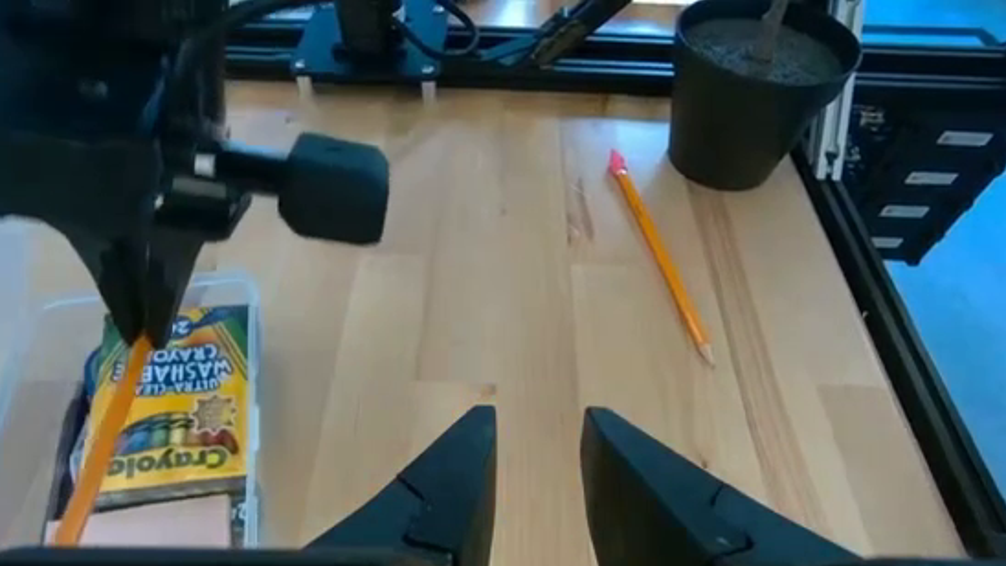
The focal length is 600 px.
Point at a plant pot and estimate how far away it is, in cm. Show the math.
Pixel: (762, 90)
Opposite edges: (672, 90), (833, 99)
Apparent size = √((833 - 672)² + (99 - 90)²) = 161 px
True size ≈ 10.2 cm
Depth = focal length · true size / apparent size = 600 · 10.2 / 161 = 38.0 cm
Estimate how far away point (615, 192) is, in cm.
44.5
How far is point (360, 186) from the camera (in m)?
0.224
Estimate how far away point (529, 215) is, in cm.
42.7
